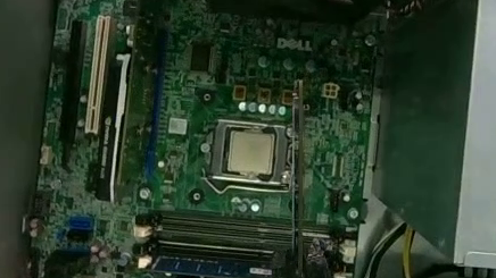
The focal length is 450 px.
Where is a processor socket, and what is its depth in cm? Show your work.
Position in the image: (250, 157)
Edge pixels: (212, 156), (287, 156)
Size in the image = 287 − 212 = 75 px
Physical size ≈ 5.6 cm
Distance from the camera = focal length × physical size / size in the image = 450 × 5.6 / 75 = 33.6 cm
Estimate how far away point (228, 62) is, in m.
0.341
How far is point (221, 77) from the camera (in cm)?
33.9
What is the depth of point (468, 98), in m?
0.204
